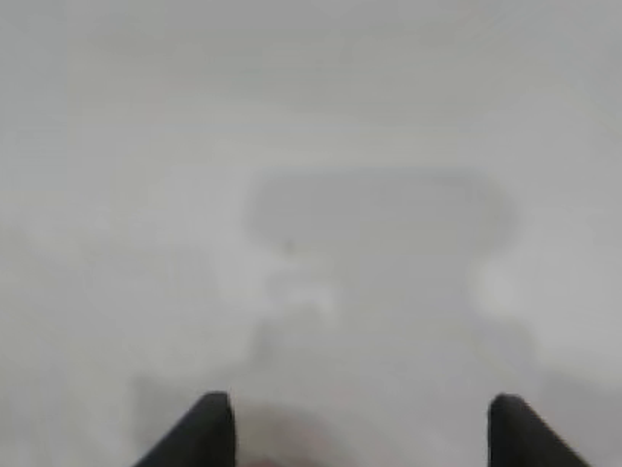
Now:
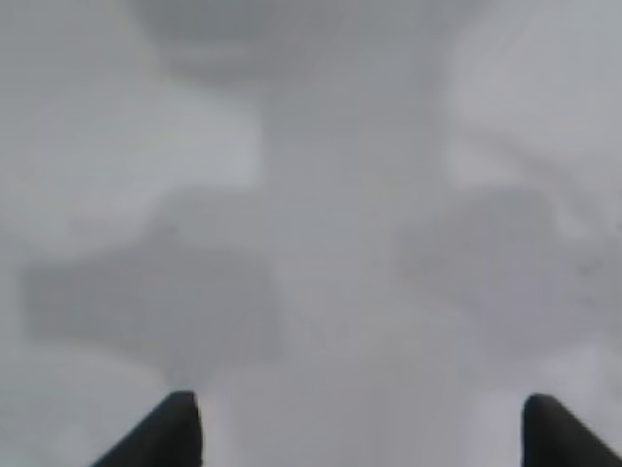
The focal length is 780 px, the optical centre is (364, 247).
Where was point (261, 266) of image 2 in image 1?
out of view
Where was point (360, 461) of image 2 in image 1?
out of view
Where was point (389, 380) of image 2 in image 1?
out of view
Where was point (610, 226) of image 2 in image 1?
out of view
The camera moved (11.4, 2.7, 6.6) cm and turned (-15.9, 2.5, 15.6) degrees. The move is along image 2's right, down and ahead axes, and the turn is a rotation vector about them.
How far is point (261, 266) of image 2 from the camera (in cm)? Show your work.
Same point in image 1: out of view, so can't triangulate
Depth: about 20.3 cm
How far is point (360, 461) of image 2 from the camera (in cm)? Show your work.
Same point in image 1: out of view, so can't triangulate
Depth: about 22.2 cm
